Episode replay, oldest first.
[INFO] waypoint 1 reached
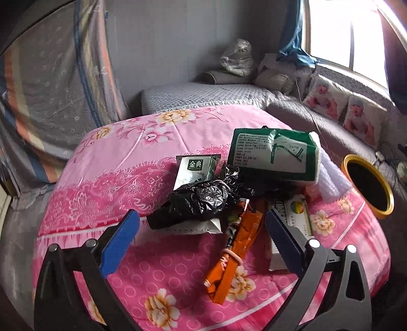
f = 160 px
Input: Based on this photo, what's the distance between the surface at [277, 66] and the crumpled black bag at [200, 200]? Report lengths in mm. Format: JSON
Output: {"value_mm": 2009}
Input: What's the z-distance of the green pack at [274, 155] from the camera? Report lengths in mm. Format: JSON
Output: {"value_mm": 220}
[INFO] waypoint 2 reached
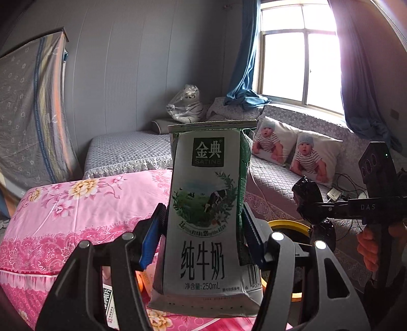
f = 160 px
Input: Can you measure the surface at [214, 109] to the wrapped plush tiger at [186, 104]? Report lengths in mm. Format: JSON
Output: {"value_mm": 388}
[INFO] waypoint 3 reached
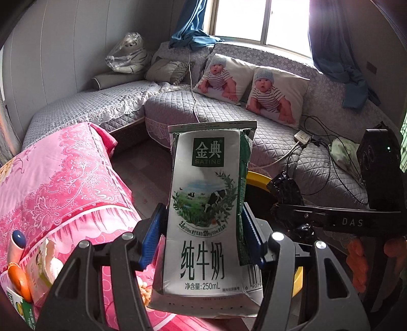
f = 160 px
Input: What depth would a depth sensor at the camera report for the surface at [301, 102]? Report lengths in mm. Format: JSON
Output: {"value_mm": 828}
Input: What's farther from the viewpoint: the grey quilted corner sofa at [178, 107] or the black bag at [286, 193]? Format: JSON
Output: {"value": "grey quilted corner sofa"}
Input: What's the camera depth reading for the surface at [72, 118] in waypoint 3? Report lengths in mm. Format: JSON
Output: {"value_mm": 656}
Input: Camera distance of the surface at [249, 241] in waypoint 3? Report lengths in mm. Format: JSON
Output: {"value_mm": 86}
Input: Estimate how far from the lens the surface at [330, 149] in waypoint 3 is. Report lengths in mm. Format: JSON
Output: {"value_mm": 677}
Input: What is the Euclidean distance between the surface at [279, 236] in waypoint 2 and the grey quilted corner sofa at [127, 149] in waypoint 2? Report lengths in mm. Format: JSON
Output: {"value_mm": 1308}
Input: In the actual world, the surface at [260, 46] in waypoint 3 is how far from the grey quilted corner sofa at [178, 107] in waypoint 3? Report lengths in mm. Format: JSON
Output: {"value_mm": 1198}
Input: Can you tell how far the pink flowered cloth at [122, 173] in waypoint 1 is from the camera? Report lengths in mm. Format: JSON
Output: {"value_mm": 295}
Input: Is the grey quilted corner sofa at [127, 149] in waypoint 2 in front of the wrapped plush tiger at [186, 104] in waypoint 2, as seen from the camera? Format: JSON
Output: {"value": true}
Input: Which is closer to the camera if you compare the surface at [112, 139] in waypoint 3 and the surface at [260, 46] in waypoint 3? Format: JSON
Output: {"value": "surface at [112, 139] in waypoint 3"}
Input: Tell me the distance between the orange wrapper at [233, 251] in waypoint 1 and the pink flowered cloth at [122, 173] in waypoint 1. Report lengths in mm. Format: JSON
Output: {"value_mm": 260}
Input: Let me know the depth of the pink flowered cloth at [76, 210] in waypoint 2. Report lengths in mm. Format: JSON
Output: {"value_mm": 346}
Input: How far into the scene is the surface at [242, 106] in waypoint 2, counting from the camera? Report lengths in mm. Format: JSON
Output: {"value_mm": 1699}
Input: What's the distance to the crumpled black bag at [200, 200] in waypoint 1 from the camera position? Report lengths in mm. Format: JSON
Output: {"value_mm": 164}
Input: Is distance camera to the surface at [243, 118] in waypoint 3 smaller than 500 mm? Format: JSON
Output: {"value": false}
